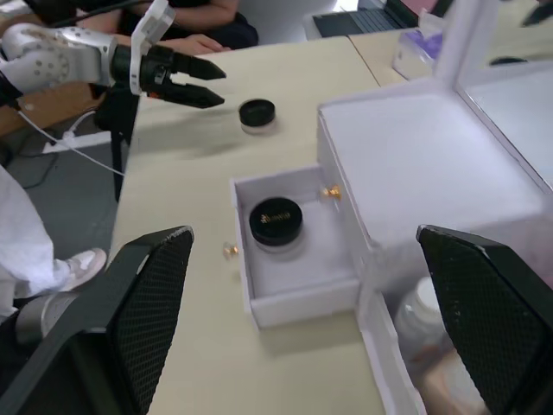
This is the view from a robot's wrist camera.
Weighing the surface at (455, 147) against the surface at (537, 379) for camera distance, the nearer is the surface at (537, 379).
In this image, the depth of the surface at (141, 339) is roughly 6.7 centimeters.
distance from the surface at (537, 379) to the surface at (455, 147) is roughly 24.1 centimeters
The surface at (448, 269) appears at a camera distance of 8.8 centimeters.
The surface at (182, 128) appears at a camera distance of 50.2 centimeters.
